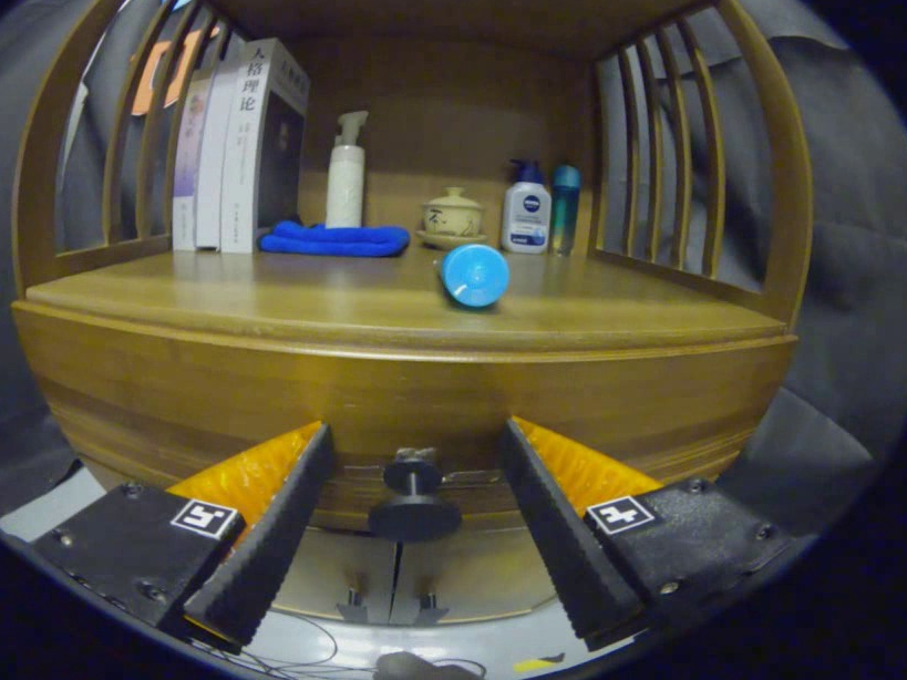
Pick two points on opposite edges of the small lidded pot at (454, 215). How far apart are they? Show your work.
Real span ~ 7.3 cm
Edge pixels: (422, 222), (483, 213)
Span in the image = sqrt((483 - 422)**2 + (222 - 213)**2) = 62 px
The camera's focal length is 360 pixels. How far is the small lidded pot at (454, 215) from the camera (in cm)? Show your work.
Depth = focal length * real span / span in the image = 360 * 7.3 / 62 = 42.4 cm
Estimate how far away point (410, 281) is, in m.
0.224
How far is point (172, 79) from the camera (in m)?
0.239
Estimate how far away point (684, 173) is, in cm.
26.7
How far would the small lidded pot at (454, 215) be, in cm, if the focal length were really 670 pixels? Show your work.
Depth = focal length * real span / span in the image = 670 * 7.3 / 62 = 78.9 cm
